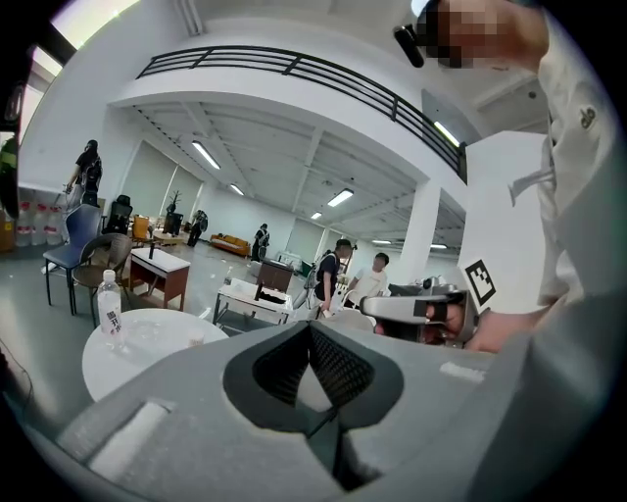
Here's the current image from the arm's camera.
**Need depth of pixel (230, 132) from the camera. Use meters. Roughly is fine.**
I'd say 2.11 m.

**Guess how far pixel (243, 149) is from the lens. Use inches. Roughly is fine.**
104 in.

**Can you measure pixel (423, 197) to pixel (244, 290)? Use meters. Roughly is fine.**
About 2.35 m, straight-line.

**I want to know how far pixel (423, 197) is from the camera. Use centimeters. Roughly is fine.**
It's about 153 cm away.

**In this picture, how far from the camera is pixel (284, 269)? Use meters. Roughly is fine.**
Estimated at 3.49 m.

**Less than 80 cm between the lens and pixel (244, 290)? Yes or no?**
No.

